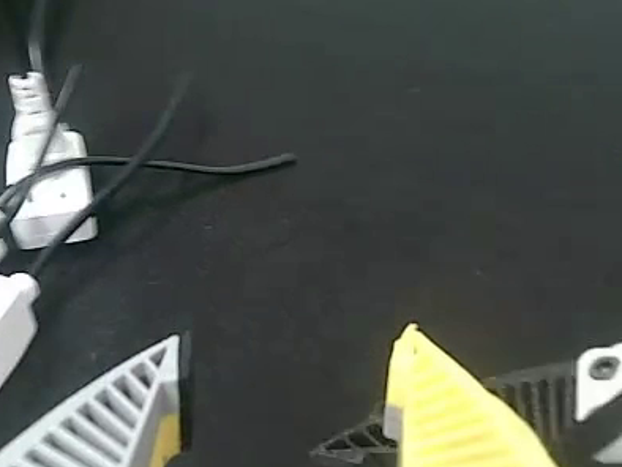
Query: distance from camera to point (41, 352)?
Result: around 237 mm
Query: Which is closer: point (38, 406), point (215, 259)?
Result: point (38, 406)
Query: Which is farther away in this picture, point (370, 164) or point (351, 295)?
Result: point (370, 164)
